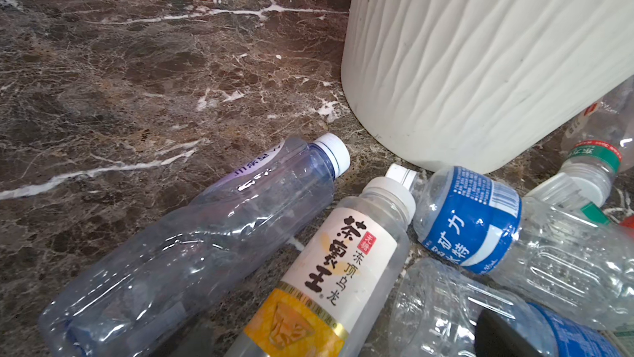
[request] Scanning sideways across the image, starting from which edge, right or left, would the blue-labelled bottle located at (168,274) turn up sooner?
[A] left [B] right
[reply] [A]
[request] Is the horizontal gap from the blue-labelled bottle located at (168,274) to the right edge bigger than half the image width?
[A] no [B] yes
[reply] [B]
